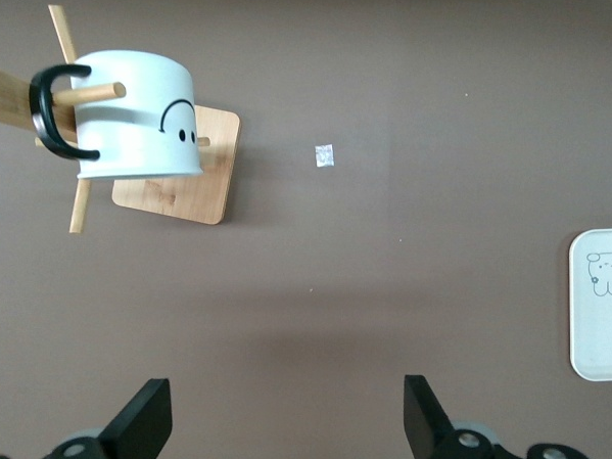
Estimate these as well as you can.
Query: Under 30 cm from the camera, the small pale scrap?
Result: no
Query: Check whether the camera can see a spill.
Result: no
